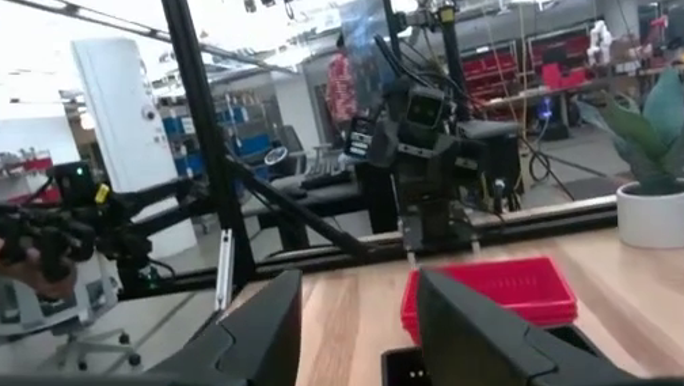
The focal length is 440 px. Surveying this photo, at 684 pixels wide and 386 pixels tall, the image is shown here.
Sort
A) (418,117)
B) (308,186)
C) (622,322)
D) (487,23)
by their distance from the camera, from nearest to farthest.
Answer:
(622,322) → (418,117) → (308,186) → (487,23)

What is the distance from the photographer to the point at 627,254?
0.620 metres

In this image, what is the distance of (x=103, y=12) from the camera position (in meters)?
4.255

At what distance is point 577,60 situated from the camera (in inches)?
156.70

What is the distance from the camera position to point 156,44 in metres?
4.551

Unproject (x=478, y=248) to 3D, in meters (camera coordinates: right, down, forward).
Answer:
(0.232, 0.095, 0.758)

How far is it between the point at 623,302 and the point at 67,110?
5.023 meters

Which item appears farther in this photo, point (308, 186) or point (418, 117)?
point (308, 186)

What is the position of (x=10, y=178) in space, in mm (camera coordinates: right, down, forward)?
(-3049, -134, 3799)

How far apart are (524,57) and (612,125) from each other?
3.675 metres

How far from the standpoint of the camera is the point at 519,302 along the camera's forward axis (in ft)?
1.645

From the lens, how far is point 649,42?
3.932 meters

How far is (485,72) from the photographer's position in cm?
402.0

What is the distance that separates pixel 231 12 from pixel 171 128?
4.380 feet

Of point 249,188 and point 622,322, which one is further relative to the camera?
point 249,188

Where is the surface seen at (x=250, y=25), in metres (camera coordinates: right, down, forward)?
(-0.949, -1.716, 4.493)

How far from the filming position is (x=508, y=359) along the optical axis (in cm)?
6.5

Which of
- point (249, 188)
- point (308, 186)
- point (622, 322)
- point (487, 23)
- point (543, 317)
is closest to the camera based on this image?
point (543, 317)

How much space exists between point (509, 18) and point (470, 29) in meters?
0.345

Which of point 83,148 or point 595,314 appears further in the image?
point 83,148

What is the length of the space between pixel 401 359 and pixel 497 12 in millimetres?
4210

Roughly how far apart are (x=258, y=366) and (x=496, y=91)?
169.41 inches

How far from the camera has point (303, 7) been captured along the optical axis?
4470mm
